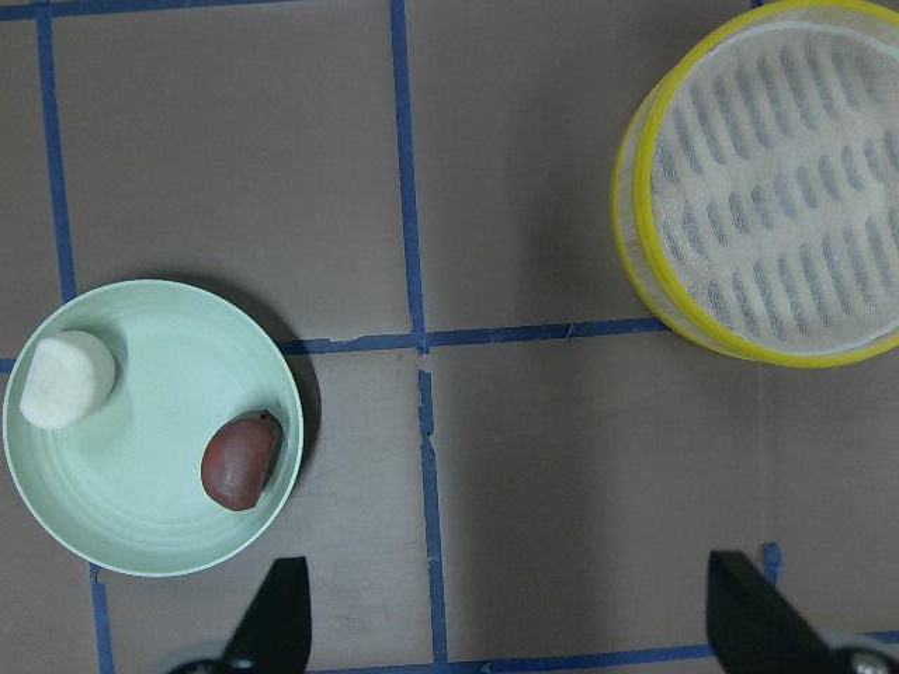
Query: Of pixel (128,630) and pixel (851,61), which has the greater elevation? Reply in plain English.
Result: Of pixel (128,630) and pixel (851,61), pixel (851,61) is higher.
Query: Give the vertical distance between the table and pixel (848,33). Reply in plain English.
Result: Relative to the table, the height of pixel (848,33) is 4.4 centimetres.
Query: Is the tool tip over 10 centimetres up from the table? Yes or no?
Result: yes
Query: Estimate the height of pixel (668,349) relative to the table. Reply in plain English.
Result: Relative to the table, the height of pixel (668,349) is 0.0 centimetres.
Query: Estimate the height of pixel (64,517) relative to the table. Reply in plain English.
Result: Relative to the table, the height of pixel (64,517) is 2.0 centimetres.
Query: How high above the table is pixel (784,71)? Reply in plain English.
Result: Measured up from the table, pixel (784,71) is at 3.1 centimetres.
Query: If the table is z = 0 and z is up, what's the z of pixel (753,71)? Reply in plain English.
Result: Measured up from the table, pixel (753,71) is at 3.0 centimetres.
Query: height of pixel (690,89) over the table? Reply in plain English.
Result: Relative to the table, the height of pixel (690,89) is 4.6 centimetres.
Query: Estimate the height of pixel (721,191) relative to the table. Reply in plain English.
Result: Measured up from the table, pixel (721,191) is at 3.1 centimetres.
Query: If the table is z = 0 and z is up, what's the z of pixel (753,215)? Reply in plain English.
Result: Relative to the table, the height of pixel (753,215) is 3.1 centimetres.
